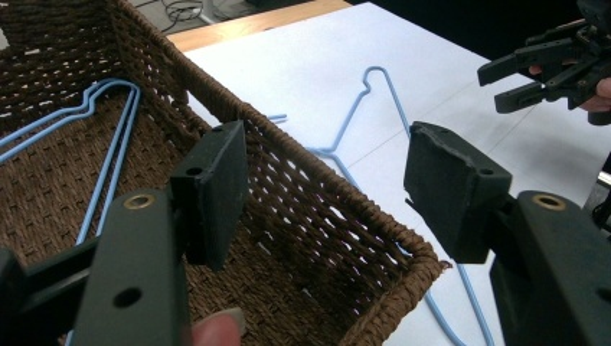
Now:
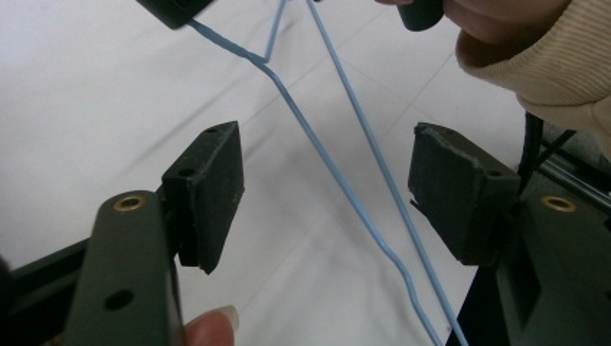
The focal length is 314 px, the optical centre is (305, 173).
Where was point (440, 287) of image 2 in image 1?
hidden
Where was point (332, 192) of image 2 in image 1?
hidden
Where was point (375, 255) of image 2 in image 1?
hidden
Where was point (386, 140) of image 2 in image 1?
hidden
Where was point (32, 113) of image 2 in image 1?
hidden
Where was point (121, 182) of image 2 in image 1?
hidden
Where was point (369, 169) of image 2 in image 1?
hidden
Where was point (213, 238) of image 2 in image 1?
on the gripper
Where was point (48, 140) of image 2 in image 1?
hidden
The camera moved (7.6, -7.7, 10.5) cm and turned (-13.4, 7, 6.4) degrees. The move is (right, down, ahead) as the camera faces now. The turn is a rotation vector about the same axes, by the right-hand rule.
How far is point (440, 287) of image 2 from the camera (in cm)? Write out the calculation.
In image 1: hidden, so can't triangulate
Depth by eye ~ 20.6 cm
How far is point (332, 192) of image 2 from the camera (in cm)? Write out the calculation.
In image 1: hidden, so can't triangulate
Depth by eye ~ 22.8 cm
